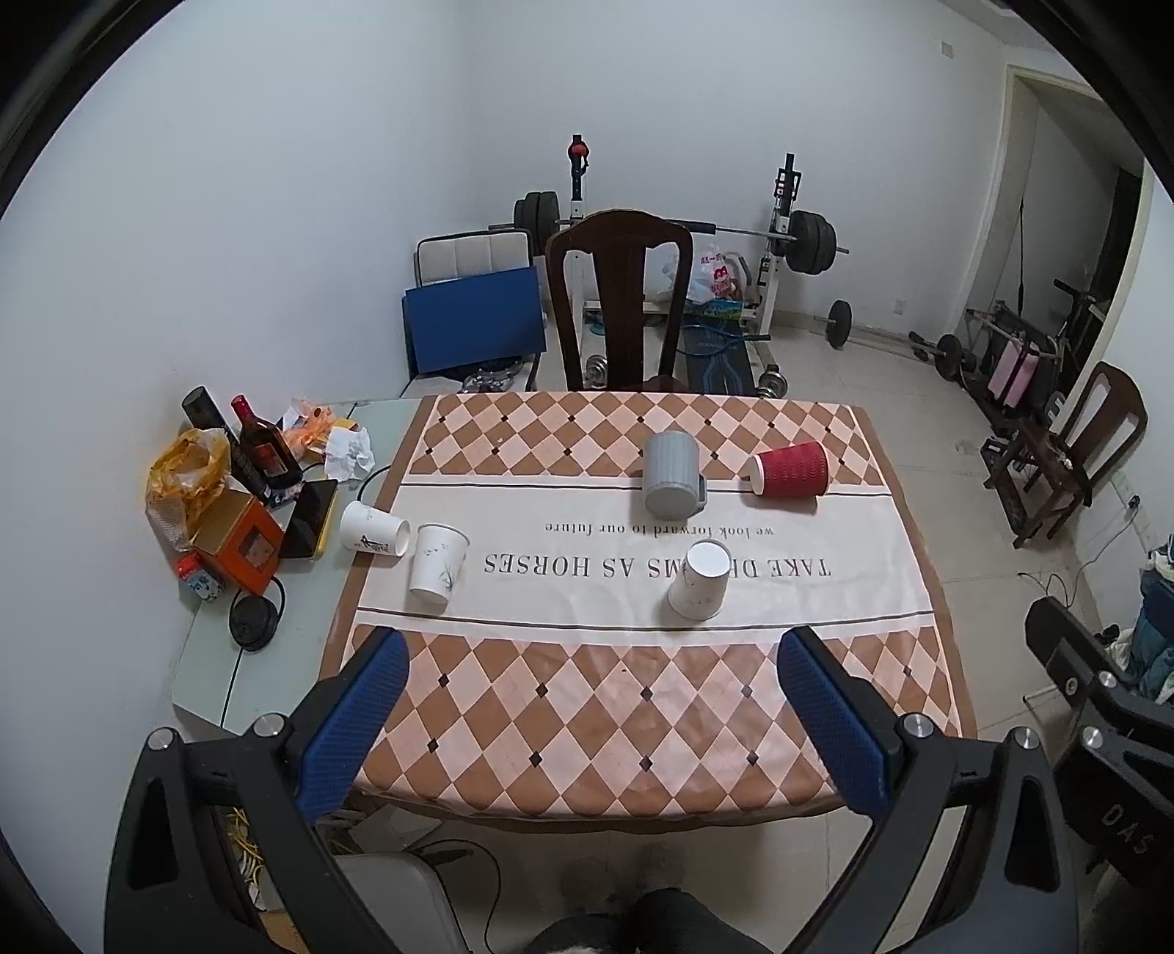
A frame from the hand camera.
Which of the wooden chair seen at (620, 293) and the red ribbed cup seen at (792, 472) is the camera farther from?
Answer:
The wooden chair sits farther back.
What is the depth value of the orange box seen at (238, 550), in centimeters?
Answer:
Depth: 45.6 cm.
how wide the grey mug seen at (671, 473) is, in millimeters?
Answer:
Something like 73 mm.
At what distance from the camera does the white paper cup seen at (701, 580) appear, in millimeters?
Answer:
Somewhere near 440 mm.
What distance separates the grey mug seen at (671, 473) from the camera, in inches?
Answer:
That's 21.4 in.
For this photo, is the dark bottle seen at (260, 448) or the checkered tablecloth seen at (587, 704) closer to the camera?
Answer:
Closer: the checkered tablecloth
